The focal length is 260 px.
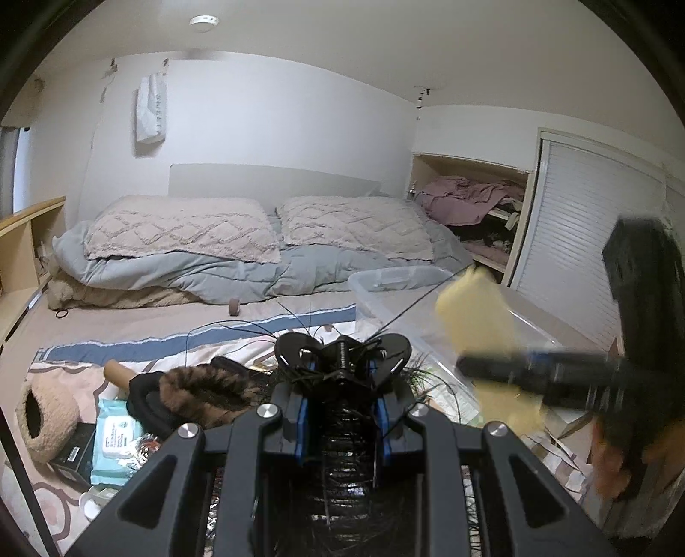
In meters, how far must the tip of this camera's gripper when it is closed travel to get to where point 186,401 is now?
0.24

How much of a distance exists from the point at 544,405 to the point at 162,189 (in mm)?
1281

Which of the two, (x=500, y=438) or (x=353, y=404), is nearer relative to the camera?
(x=500, y=438)

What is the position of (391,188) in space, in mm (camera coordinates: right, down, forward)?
(320, -659, 1529)

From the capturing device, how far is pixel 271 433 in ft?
0.24

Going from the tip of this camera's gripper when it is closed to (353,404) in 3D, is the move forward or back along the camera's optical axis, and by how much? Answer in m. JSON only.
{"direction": "back", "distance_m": 0.036}

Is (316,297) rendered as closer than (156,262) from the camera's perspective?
No

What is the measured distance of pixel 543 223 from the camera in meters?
0.92

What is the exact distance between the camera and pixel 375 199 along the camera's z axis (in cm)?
122.2

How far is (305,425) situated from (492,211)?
1.41 meters

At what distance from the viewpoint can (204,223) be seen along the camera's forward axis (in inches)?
29.18

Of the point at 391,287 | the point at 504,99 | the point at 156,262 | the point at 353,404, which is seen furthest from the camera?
the point at 504,99

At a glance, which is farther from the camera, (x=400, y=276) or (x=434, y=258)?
(x=434, y=258)

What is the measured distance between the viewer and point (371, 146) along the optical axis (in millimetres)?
1326

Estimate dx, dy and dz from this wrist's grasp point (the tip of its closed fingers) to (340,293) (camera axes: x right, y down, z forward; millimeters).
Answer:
(-1, -39, 798)

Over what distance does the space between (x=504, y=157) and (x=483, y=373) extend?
4.399 ft

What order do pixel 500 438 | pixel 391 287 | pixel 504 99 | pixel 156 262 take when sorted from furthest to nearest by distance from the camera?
pixel 504 99, pixel 156 262, pixel 391 287, pixel 500 438

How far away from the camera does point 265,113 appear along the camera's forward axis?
97.2 cm

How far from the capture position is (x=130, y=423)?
252 mm

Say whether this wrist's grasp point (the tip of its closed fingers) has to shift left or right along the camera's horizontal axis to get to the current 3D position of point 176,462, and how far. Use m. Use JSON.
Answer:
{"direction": "left", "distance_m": 0.047}

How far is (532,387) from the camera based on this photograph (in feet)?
0.32

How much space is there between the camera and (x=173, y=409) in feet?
0.82

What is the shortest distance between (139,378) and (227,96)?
115.8cm

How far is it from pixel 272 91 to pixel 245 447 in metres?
1.35

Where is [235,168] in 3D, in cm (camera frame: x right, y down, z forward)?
(-47.1, -56.6, 102.2)

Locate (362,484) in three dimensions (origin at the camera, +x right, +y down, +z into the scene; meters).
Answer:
(0.008, 0.066, 0.075)

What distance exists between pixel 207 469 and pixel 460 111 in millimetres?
1687
